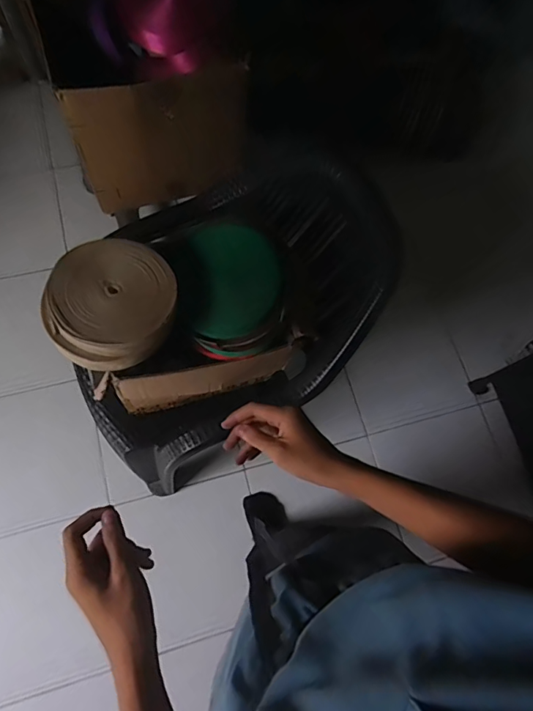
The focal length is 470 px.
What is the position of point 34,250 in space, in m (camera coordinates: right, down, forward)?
(-0.797, -0.360, 1.605)

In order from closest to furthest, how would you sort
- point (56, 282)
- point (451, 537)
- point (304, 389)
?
1. point (451, 537)
2. point (56, 282)
3. point (304, 389)

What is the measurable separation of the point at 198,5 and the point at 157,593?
138.7cm

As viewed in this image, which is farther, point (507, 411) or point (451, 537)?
point (507, 411)

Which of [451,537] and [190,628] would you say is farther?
[190,628]

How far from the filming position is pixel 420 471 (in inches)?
58.32

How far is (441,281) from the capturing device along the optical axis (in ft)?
5.93

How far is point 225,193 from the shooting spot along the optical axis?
3.586 ft

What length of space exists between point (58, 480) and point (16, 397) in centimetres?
28.0

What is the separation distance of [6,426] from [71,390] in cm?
21.9

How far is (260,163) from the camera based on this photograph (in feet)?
3.35

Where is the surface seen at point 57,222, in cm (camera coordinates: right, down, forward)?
(-74.3, -47.3, 166.5)

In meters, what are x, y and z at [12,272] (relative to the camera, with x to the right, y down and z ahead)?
(-0.842, -0.275, 1.550)

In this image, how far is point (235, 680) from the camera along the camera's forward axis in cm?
45.3

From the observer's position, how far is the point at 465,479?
57.15 inches

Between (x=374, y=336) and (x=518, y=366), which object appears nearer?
(x=518, y=366)

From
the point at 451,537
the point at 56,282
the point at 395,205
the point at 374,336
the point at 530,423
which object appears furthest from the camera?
the point at 395,205

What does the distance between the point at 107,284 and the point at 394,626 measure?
67.5cm

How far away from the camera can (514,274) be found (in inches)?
64.39

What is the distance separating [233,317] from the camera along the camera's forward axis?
0.88 meters

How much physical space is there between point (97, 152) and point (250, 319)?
0.46 metres

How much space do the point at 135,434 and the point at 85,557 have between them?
0.73 m

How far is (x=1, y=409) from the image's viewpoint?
1.40 metres
